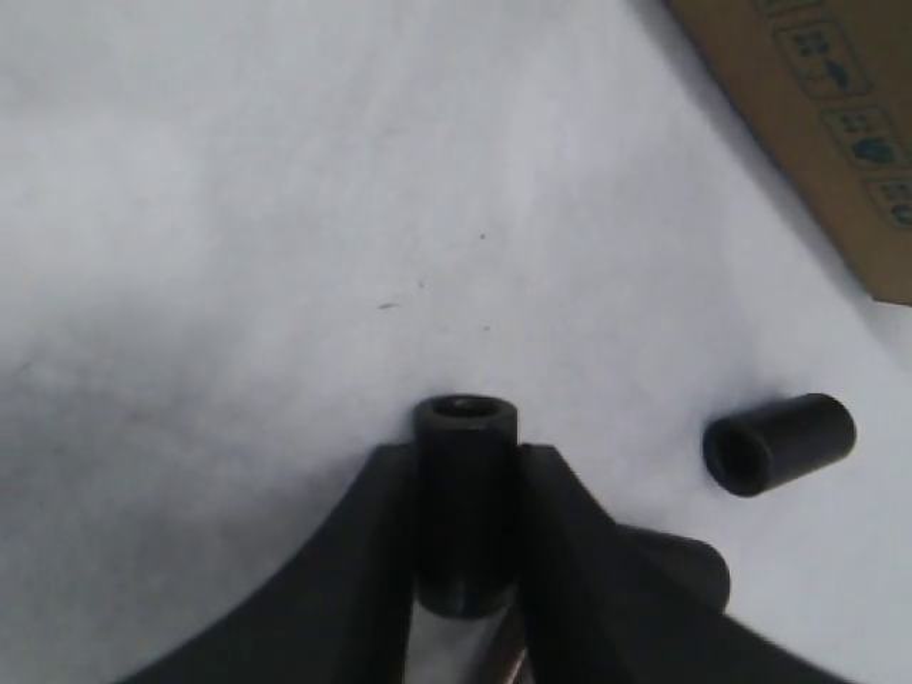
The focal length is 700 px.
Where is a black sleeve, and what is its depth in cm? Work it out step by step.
Position in the image: (468, 508)
Opposite edges: (465, 395), (465, 619)
Apparent size = 619 - 395 = 224 px
True size: about 3.5 cm
Depth = focal length * true size / apparent size = 700 * 3.5 / 224 = 10.9 cm
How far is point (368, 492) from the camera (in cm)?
9.7
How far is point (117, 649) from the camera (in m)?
0.10
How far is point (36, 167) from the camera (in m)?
0.09
